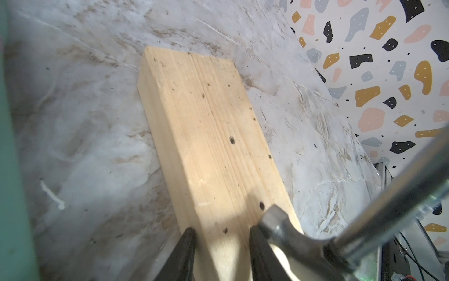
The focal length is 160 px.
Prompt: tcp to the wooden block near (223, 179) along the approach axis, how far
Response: 1.7 cm

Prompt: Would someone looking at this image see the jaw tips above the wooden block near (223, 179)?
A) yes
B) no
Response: B) no

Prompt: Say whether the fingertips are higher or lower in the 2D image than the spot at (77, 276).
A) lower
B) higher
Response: B) higher

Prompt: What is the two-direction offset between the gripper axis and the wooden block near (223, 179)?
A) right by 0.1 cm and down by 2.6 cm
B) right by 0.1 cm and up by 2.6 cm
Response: B) right by 0.1 cm and up by 2.6 cm

